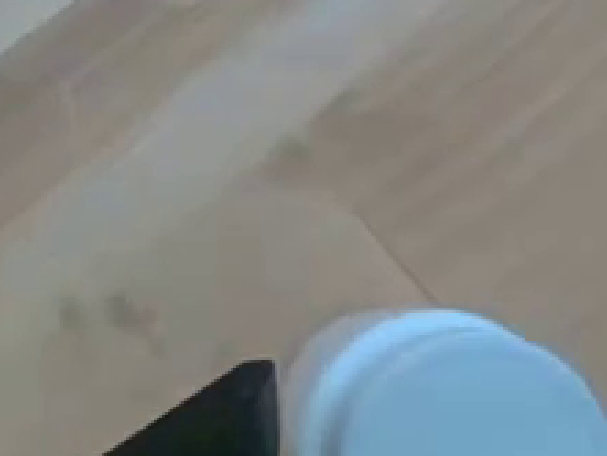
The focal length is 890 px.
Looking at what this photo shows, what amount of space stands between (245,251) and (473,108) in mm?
58

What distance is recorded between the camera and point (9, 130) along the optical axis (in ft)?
0.593

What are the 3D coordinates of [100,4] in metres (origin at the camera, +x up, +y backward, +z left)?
(0.045, -0.184, 0.040)

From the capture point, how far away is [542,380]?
0.376ft

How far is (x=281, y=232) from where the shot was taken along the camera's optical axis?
18.4cm

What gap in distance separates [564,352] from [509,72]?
62 millimetres

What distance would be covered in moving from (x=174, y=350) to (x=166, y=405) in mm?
11

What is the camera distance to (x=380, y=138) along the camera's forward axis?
18.8 cm

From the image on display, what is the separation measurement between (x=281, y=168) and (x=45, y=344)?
58 millimetres

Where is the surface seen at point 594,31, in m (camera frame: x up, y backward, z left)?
(0.044, -0.194, -0.066)

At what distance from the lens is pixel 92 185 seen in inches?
7.14

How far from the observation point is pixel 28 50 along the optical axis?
182 millimetres

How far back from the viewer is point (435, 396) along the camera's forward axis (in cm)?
11.4

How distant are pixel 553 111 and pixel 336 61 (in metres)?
0.049

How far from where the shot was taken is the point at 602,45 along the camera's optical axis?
0.194m

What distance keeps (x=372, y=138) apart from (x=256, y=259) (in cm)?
3.5

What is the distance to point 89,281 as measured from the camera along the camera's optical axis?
18.0 cm

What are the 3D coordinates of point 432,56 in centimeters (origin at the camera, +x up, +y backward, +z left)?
(3.7, -19.0, -2.8)
